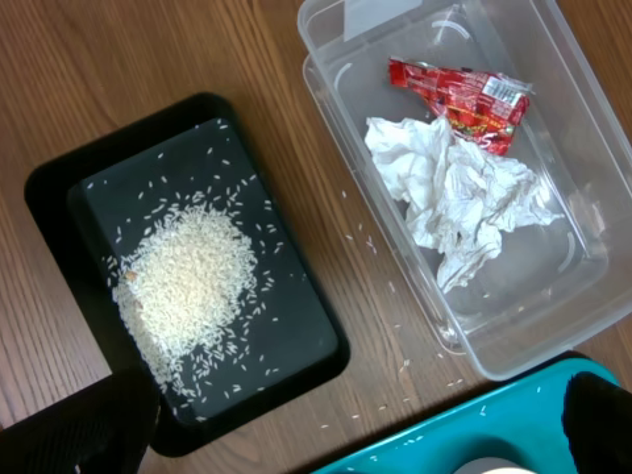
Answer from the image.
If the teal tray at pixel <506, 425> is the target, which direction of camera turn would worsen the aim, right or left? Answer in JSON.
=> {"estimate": "left"}
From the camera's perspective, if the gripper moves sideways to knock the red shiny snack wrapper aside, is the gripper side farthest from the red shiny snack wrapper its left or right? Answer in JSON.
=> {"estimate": "left"}
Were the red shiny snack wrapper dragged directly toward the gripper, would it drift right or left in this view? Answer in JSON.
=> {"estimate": "left"}
